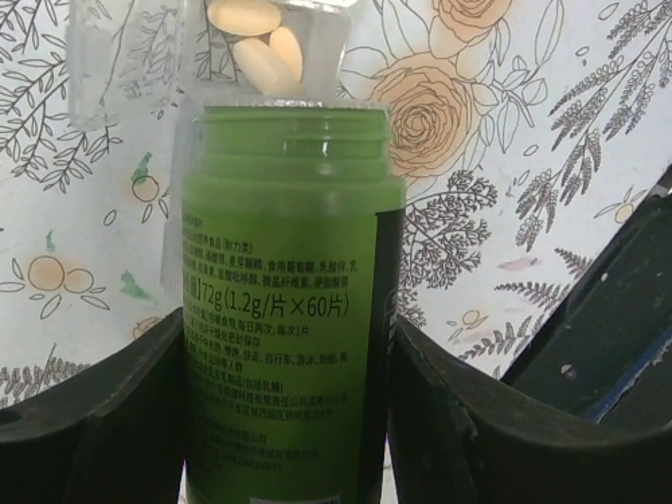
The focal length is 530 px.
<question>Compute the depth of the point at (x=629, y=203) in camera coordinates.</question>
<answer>~8.5 inches</answer>
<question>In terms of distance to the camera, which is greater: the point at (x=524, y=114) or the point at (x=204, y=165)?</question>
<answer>The point at (x=524, y=114)</answer>
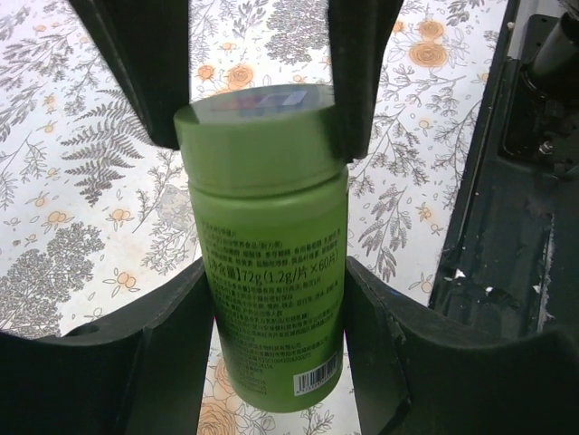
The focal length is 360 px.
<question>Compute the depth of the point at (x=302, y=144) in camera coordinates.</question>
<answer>~3.2 inches</answer>
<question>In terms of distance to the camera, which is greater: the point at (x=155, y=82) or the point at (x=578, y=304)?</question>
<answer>The point at (x=578, y=304)</answer>
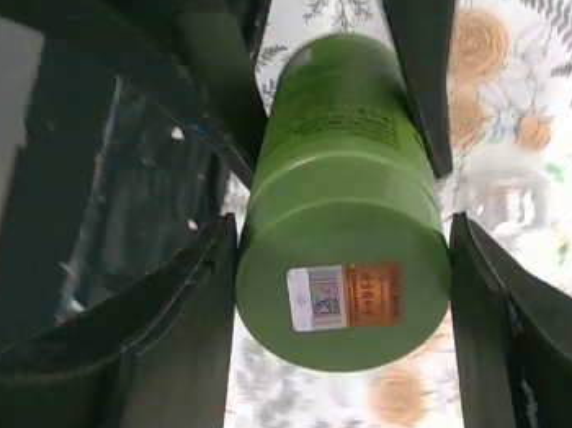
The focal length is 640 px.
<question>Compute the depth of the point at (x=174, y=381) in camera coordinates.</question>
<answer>~3.4 inches</answer>
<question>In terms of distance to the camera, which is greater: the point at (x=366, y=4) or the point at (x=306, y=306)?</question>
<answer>The point at (x=366, y=4)</answer>
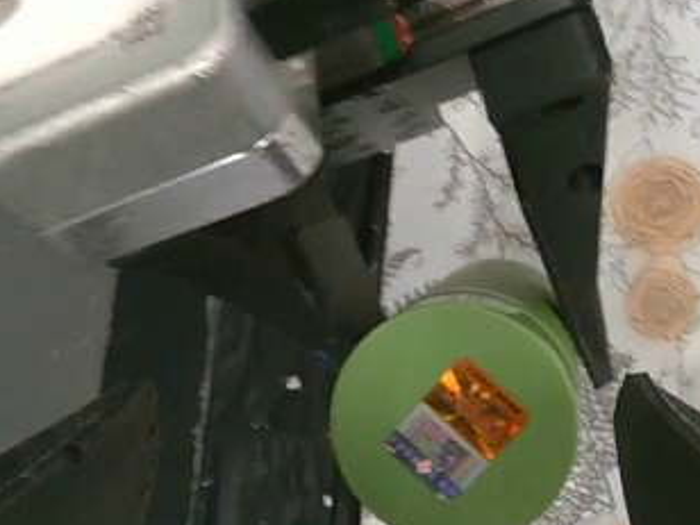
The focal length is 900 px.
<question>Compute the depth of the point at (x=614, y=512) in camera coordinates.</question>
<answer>~12.9 inches</answer>
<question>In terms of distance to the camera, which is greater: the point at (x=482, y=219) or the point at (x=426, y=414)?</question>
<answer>The point at (x=482, y=219)</answer>
